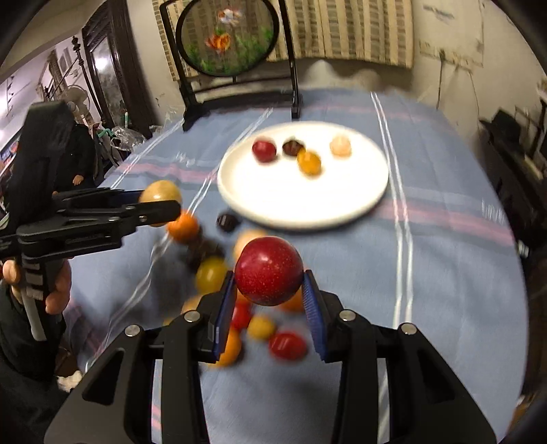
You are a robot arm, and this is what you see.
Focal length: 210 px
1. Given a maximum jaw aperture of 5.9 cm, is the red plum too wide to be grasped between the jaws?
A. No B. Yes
A.
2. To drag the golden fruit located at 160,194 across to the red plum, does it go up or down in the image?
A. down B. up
A.
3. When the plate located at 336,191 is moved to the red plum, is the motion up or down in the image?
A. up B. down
B.
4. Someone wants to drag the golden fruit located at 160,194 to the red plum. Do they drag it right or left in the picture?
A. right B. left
A.
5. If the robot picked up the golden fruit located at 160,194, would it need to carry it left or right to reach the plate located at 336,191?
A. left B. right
B.
